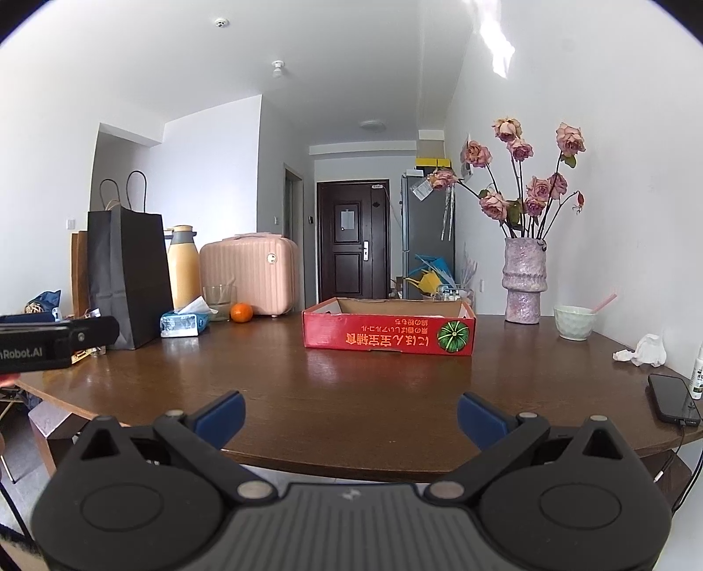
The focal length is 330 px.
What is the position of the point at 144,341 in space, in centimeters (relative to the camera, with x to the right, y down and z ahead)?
(-47.9, 5.6, 64.0)

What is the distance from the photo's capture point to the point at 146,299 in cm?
66.8

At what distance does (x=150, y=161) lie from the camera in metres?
3.050

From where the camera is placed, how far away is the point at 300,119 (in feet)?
11.488

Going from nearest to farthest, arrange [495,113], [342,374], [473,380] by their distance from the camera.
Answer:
1. [473,380]
2. [342,374]
3. [495,113]

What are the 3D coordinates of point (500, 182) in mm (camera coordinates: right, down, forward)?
(820, -753, 1577)

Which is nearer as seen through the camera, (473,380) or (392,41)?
(473,380)

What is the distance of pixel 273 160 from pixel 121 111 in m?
1.893

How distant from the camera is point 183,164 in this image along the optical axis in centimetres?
299.9

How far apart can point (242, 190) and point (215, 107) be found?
1144 millimetres

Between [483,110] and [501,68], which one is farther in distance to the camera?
[483,110]

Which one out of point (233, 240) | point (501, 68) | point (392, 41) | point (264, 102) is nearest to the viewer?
point (233, 240)

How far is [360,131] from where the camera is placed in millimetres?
4005

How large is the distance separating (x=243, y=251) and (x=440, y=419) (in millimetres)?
766

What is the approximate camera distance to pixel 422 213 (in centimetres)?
325.0

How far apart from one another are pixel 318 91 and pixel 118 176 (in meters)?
2.742

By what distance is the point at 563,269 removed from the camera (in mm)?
920

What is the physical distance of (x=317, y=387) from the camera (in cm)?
44.3

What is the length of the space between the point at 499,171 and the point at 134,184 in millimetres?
3928

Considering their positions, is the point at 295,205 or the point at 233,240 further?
the point at 295,205

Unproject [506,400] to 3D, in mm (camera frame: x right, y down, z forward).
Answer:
(197, 107, 378)

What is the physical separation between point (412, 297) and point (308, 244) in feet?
6.914

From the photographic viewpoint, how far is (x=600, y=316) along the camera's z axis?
2.266 ft
